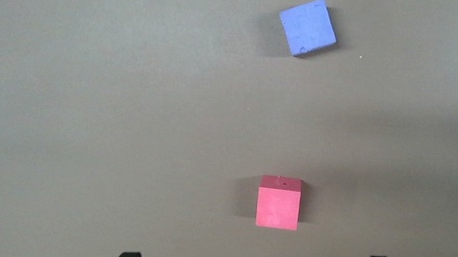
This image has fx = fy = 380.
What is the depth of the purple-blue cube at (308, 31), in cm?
48.5
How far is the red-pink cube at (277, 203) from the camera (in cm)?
57.4
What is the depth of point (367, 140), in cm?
58.2
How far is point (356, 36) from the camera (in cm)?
55.7
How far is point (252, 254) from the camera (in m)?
0.62
